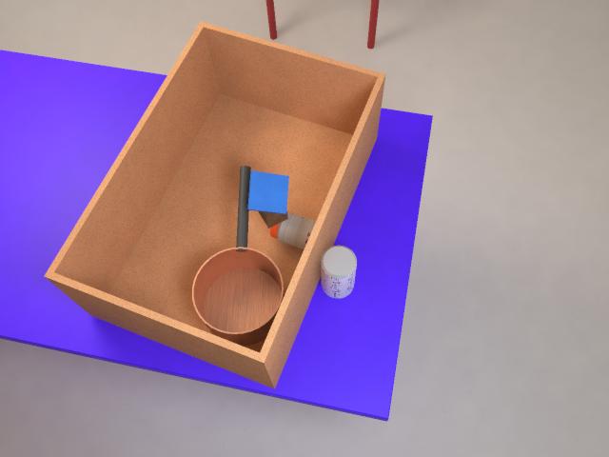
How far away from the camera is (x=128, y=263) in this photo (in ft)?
4.030

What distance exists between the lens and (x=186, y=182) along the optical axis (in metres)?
1.308

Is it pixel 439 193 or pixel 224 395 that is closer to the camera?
pixel 224 395

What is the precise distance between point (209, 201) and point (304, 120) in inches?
11.51

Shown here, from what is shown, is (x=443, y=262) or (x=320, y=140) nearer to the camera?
(x=320, y=140)

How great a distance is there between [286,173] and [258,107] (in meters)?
0.195

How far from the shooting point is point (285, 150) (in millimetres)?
1335

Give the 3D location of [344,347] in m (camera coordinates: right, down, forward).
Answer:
(0.078, 0.229, 1.142)

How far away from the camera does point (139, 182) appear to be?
3.839 feet

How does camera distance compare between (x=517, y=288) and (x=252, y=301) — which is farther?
(x=517, y=288)

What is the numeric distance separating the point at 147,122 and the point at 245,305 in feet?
1.313

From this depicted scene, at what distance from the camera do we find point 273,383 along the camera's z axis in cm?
107.3

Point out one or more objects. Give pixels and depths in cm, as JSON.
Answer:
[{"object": "jar", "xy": [293, 230], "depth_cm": 118.3}, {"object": "can", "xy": [338, 271], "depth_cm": 107.9}]

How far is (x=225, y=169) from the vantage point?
1.318 m

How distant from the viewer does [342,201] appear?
3.760 ft

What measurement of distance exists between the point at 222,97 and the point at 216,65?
0.106 meters

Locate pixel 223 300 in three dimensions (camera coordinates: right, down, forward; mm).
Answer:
(-163, 144, 1183)

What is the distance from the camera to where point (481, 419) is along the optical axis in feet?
5.505
